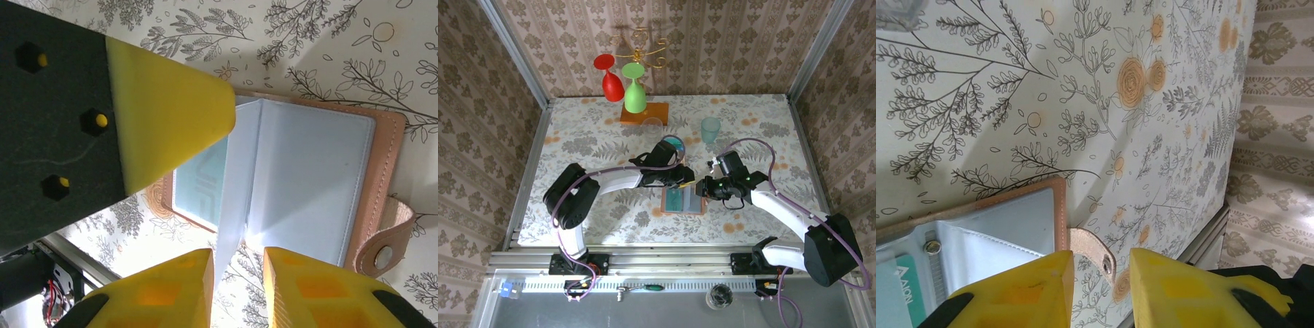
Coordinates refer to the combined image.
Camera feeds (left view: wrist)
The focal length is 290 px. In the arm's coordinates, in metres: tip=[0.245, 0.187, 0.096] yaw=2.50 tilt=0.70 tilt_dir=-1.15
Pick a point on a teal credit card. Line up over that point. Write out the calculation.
Teal credit card: at (200, 182)
Where the gripper would land: (324, 201)
Error right in the image ≈ -0.086 m
Error up in the image ≈ 0.002 m
Image right, in the arm's axes = (cos(yaw), sin(yaw)) = (cos(2.50), sin(2.50)) = (-0.801, 0.598)
Image up, in the arm's axes = (-sin(yaw), cos(yaw)) = (-0.598, -0.801)
Move = error right × image right + error up × image up = -0.086 × (-0.801, 0.598) + 0.002 × (-0.598, -0.801) = (0.068, -0.053) m
Goal = tip + move = (0.245, 0.187) + (0.068, -0.053) = (0.313, 0.134) m
Distance to move = √(0.068² + (-0.053)²) = 0.086 m
Already lined up (within 0.02 m)? 0.086 ≥ 0.02, so no
